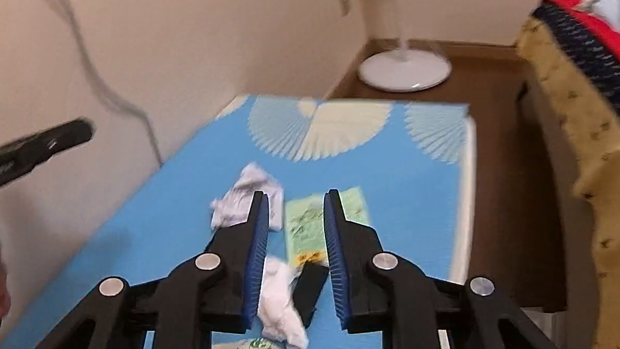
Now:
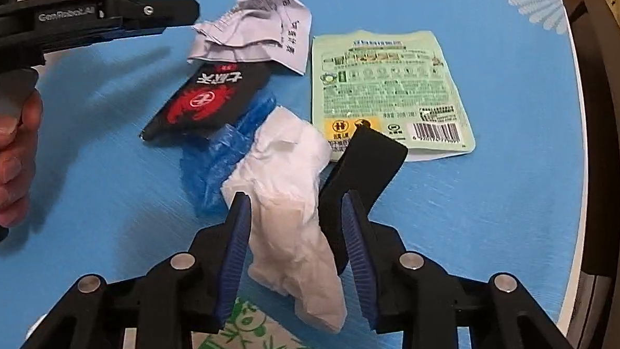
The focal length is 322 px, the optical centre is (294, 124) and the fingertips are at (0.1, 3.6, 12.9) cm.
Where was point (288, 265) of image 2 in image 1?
[278, 323]
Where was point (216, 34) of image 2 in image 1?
[226, 210]
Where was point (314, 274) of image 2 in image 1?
[292, 326]
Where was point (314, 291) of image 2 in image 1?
[292, 333]
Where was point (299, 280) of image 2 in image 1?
[284, 329]
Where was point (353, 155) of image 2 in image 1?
[306, 274]
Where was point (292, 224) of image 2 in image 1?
[279, 306]
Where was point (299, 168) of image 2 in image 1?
[279, 284]
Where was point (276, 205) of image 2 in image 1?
[270, 299]
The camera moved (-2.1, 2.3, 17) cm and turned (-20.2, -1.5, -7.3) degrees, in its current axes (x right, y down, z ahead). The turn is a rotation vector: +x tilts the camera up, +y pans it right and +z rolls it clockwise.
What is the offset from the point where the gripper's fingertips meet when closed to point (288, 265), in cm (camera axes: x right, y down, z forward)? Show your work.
Same point in image 1: (278, 323)
Lens distortion: too large to triangulate
Estimated depth ~ 11.9 cm
Right of the camera ~ -0.3 cm
Down from the camera ~ 5.6 cm
Offset = (right, down, depth) - fingertips = (-0.3, 5.6, 11.9) - (0.1, 3.6, 12.9) = (-0.4, 2.0, -1.0) cm
Between the fingers? maybe
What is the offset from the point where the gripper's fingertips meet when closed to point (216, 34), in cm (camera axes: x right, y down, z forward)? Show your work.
Same point in image 1: (226, 210)
Lens distortion: too large to triangulate
Estimated depth ~ 22.6 cm
Right of the camera ~ -5.8 cm
Down from the camera ~ -6.7 cm
Offset = (right, down, depth) - fingertips = (-5.8, -6.7, 22.6) - (0.1, 3.6, 12.9) = (-5.9, -10.3, 9.7) cm
Between the fingers? no
